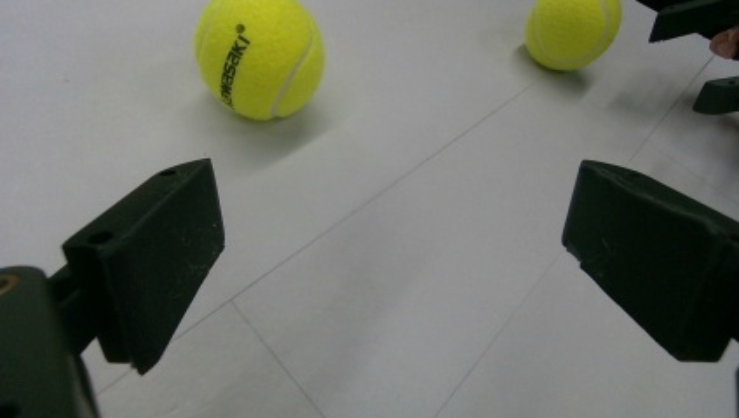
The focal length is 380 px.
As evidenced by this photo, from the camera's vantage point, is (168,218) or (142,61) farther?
(142,61)

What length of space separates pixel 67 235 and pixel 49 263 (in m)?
0.013

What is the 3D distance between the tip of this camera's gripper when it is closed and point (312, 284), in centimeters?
8.2

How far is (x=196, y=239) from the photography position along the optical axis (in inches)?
3.22

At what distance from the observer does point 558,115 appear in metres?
0.288

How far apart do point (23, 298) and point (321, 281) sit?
126mm

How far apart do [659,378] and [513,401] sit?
0.083 metres

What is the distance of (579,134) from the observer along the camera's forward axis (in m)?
0.281

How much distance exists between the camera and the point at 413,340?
0.169 metres

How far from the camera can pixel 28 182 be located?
172 mm

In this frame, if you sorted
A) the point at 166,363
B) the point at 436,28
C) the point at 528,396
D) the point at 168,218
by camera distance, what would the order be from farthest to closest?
the point at 436,28 → the point at 528,396 → the point at 166,363 → the point at 168,218

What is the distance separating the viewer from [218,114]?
21.6 cm

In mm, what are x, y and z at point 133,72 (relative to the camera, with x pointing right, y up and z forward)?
(-139, 81, 222)

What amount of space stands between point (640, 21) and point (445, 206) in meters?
0.398

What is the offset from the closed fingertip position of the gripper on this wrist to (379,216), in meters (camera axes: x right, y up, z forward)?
(0.000, -0.009, 0.093)

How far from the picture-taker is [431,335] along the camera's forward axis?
17.2 cm

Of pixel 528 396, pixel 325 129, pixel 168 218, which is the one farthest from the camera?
pixel 325 129

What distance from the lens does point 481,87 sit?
11.24 inches

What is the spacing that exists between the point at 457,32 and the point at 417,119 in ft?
0.414

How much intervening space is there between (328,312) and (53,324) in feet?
0.406

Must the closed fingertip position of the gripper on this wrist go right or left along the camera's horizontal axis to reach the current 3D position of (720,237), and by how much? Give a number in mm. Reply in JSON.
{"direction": "right", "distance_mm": 51}

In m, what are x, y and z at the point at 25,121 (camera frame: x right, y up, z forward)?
(-0.174, 0.045, 0.189)

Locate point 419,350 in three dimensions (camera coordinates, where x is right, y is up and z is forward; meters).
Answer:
(0.022, -0.063, 0.166)

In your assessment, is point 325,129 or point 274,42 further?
point 325,129

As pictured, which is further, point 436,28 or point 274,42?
point 436,28

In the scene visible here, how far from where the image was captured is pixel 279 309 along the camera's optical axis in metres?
0.163

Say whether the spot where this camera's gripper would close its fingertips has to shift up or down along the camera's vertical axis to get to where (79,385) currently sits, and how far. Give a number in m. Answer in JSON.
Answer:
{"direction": "down", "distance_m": 0.025}
